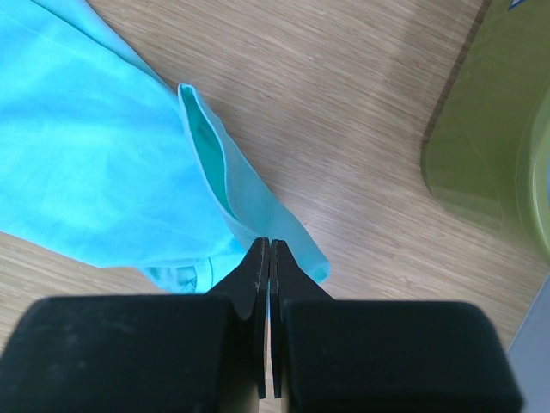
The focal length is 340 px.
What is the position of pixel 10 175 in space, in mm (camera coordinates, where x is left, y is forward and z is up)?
(245, 307, 29)

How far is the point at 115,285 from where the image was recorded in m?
0.33

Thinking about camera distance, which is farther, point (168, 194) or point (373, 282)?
point (373, 282)

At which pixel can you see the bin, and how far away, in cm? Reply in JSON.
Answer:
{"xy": [481, 129], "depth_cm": 22.8}

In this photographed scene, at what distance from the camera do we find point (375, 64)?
32.0 cm

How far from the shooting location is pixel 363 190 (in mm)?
338

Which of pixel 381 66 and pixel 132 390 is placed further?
pixel 381 66

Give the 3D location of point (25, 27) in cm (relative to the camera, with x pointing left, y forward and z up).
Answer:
(21.9, 29.2, 15.6)

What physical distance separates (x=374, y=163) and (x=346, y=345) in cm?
32.0

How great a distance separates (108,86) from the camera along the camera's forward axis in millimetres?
296

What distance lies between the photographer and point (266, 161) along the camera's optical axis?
326 millimetres

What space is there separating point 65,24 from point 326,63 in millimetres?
234

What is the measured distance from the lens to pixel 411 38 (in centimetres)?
31.8

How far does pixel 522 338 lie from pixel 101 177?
1.565 feet

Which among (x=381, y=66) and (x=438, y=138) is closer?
(x=438, y=138)

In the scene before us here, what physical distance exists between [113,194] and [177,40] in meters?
0.15

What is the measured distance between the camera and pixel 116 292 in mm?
336

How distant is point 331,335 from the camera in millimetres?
33
